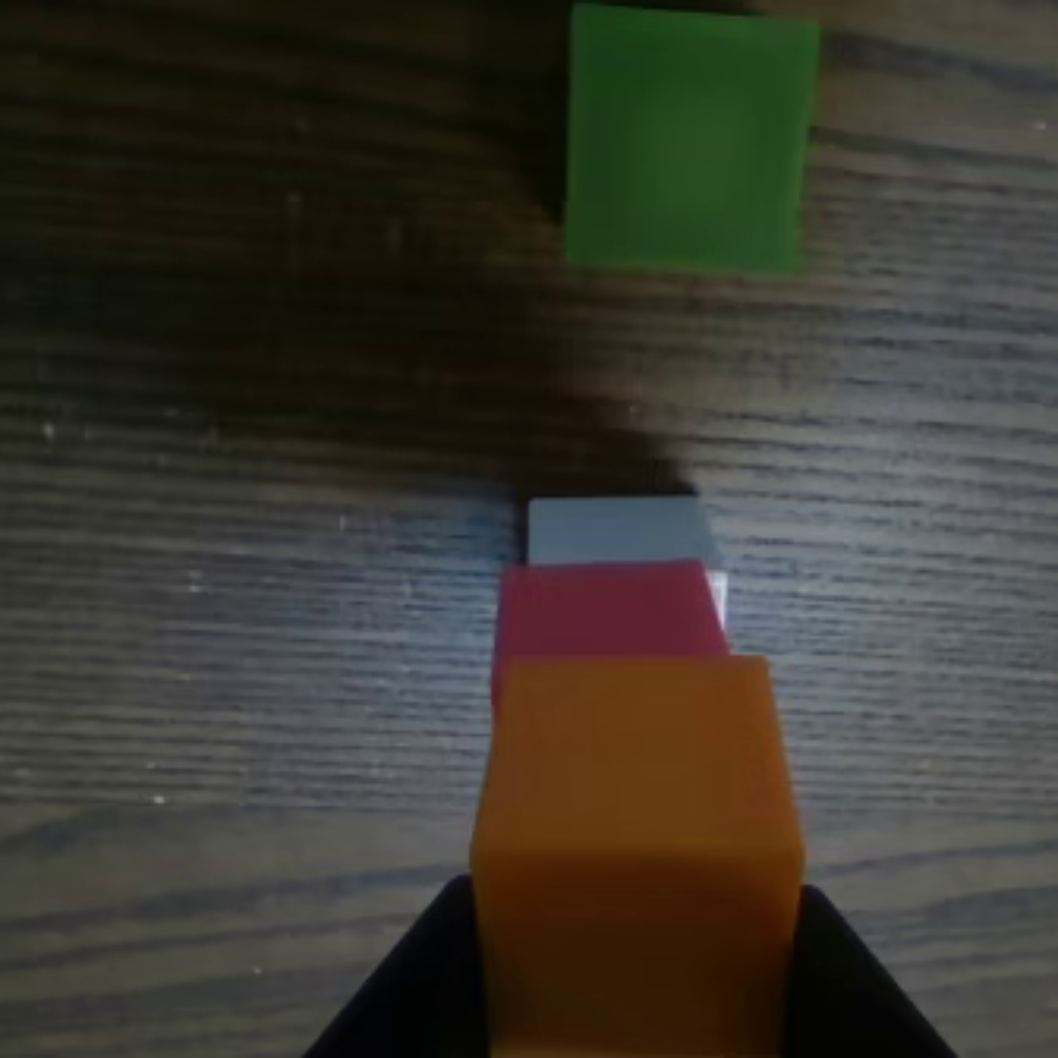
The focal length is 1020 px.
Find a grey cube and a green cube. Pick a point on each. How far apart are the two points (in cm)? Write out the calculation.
Grey cube: pixel (618, 533), depth: about 14.7 cm
Green cube: pixel (691, 136), depth: about 10.7 cm
Gap across the image: about 4.1 cm
Depth gap = 14.7 - 10.7 = 4.0 cm
Distance = sqrt(gap across the image^2 + depth gap^2) = sqrt(4.1^2 + 4.0^2) = 5.7 cm
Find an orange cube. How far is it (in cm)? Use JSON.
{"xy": [637, 801], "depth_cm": 8.6}
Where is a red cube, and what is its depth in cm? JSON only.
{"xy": [606, 615], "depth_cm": 11.8}
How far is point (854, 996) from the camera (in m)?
0.073
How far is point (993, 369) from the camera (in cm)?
15.1
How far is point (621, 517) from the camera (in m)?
0.150
